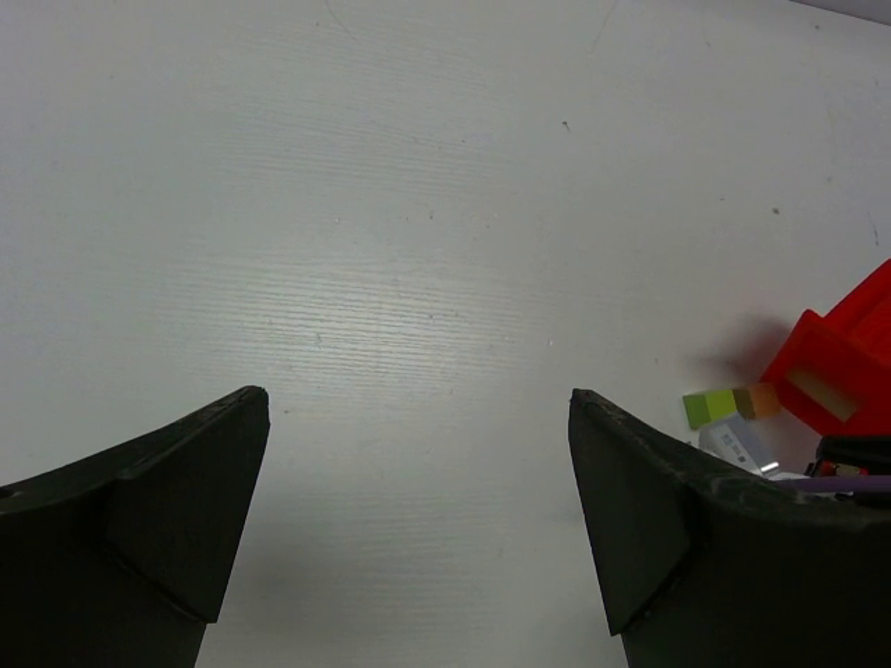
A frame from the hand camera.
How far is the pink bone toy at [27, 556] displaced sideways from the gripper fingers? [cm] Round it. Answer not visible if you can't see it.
not visible
